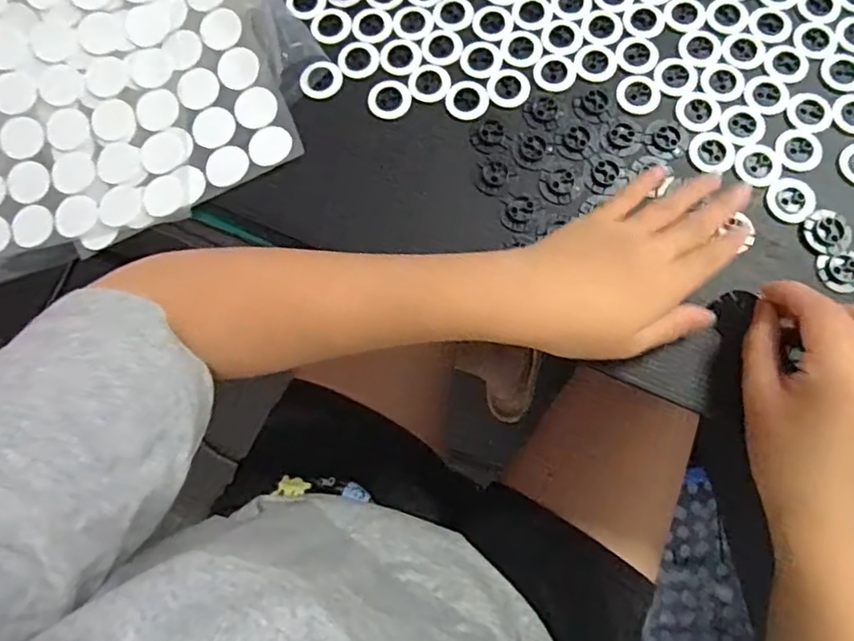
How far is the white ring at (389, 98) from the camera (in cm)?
39.4
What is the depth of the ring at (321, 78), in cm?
39.8
